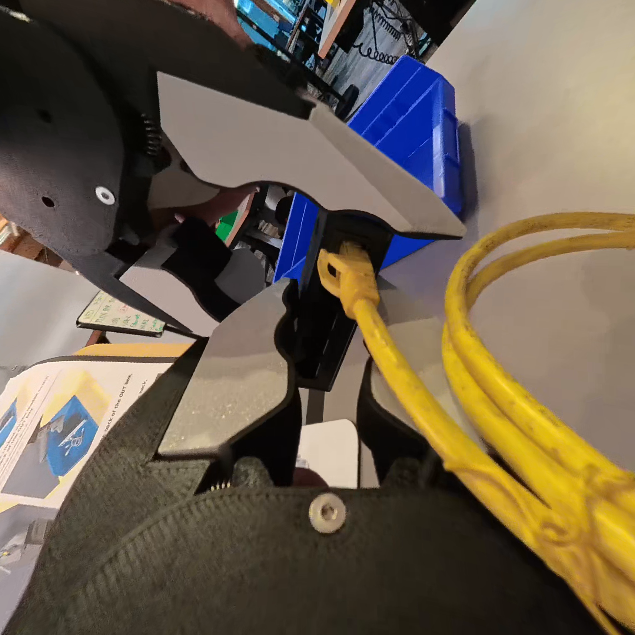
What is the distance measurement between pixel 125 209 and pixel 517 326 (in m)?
0.26

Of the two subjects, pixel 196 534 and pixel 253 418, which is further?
pixel 253 418

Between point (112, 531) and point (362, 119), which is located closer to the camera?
point (112, 531)

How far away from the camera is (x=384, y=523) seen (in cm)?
4.9

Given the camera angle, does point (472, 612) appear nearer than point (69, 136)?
Yes

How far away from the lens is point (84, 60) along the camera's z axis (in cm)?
7.5

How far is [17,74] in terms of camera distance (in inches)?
3.10

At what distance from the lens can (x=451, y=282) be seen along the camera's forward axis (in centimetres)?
9.0

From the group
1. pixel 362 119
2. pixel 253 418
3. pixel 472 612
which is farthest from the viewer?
pixel 362 119

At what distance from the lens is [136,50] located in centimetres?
7.4

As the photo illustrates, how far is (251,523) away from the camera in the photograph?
50 mm

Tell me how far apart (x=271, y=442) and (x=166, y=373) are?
0.04 metres

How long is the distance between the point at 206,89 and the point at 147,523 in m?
0.10

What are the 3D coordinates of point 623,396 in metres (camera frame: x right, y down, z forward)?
(0.177, 0.045, 0.166)

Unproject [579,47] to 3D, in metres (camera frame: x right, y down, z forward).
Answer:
(0.243, -0.250, 0.254)

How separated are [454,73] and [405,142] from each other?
4.80 inches

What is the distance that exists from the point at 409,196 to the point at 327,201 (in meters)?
0.03

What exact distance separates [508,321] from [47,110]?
11.14 inches

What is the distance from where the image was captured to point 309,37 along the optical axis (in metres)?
4.28

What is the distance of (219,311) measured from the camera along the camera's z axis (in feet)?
0.47

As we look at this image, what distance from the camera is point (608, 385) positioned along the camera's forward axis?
17.3 cm

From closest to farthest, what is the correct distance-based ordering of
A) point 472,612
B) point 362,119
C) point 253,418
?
1. point 472,612
2. point 253,418
3. point 362,119

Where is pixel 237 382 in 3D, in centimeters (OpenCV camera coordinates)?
(-2.0, 1.7, 7.9)
